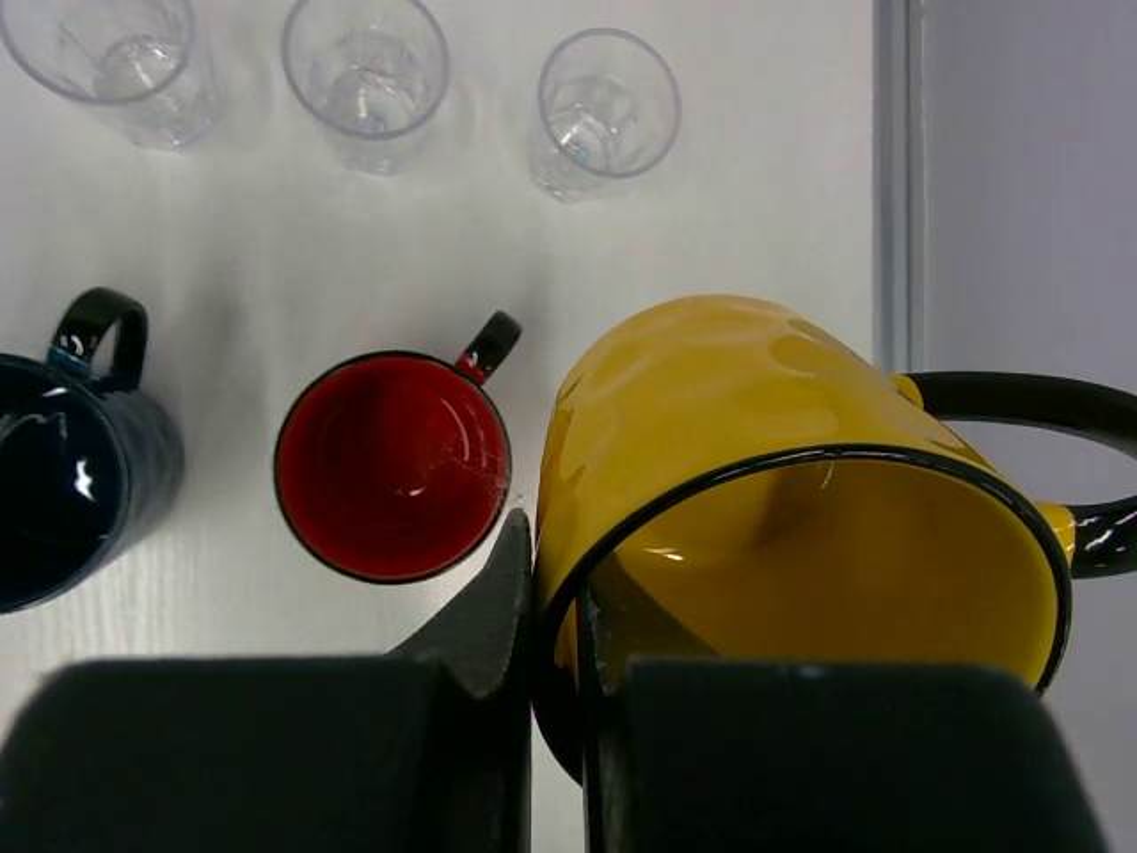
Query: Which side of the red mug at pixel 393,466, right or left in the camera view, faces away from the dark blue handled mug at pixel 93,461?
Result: right
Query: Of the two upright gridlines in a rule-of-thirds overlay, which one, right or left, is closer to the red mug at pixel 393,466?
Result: left
